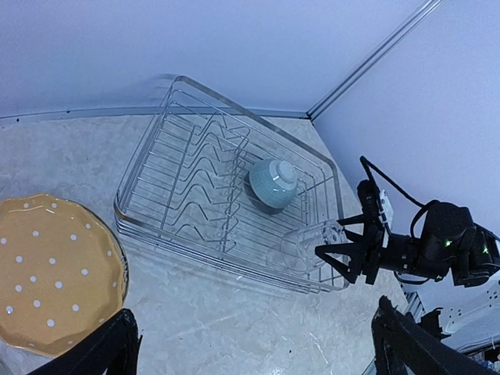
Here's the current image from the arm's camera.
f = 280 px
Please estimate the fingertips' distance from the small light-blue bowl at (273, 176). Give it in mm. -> 449mm away.
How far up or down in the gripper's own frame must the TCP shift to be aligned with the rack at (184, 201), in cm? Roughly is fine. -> Shift 14cm down.
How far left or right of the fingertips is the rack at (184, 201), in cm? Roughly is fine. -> Just about 12cm left.
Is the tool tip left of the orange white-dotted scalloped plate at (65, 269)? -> No
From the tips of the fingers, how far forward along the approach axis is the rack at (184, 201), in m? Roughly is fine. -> Estimated 0.36m.
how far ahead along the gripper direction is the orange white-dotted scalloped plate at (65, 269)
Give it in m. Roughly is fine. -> Something like 0.13m.
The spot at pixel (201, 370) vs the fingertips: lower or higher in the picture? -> In the picture, the spot at pixel (201, 370) appears lower than the fingertips.
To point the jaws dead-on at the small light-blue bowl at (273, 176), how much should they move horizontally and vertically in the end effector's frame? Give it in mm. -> It's 46mm right and 127mm down.
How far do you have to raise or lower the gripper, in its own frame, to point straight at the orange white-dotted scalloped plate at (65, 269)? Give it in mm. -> You'd move 113mm down.
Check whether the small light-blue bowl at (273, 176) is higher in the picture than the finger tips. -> Yes.
